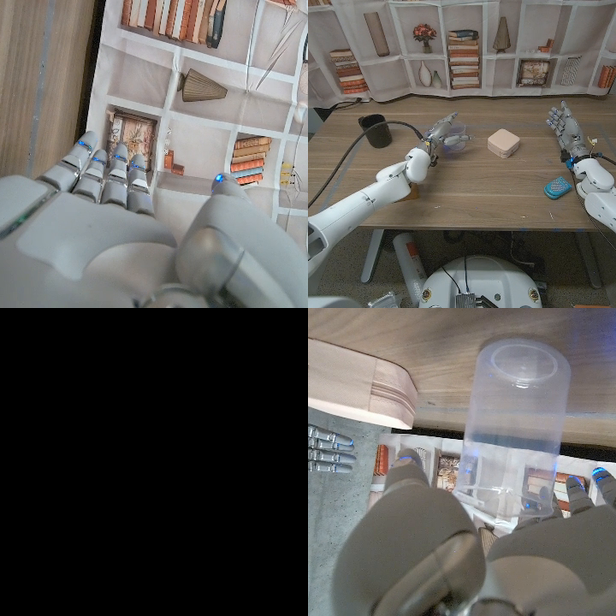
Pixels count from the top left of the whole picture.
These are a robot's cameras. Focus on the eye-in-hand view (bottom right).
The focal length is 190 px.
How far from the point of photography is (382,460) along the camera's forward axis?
78.9 cm

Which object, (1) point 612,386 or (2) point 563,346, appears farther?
(1) point 612,386

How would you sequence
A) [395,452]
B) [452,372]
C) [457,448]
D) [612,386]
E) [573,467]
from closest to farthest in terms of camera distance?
[612,386], [452,372], [573,467], [457,448], [395,452]

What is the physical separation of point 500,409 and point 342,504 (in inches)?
37.57

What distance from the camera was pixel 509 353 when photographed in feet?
0.391

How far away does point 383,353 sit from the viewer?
0.614 feet

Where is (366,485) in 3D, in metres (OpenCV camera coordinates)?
(-0.421, 0.102, 0.965)

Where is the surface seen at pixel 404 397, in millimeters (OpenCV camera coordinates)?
(-57, -61, 215)

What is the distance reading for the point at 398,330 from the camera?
0.145 m

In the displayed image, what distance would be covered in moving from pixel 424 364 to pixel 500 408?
102 millimetres

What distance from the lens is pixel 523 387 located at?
0.117 meters

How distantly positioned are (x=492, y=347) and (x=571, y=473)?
1.150 feet

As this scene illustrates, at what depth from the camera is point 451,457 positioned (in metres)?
0.621

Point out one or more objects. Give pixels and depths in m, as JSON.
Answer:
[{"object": "jewelry box", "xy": [352, 383], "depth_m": 0.198}, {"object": "measuring cup", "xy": [515, 410], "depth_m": 0.119}]

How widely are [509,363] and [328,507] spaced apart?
37.53 inches

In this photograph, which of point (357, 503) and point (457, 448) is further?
point (357, 503)

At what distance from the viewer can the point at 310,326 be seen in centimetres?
17.5

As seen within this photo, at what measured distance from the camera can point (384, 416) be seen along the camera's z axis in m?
0.215
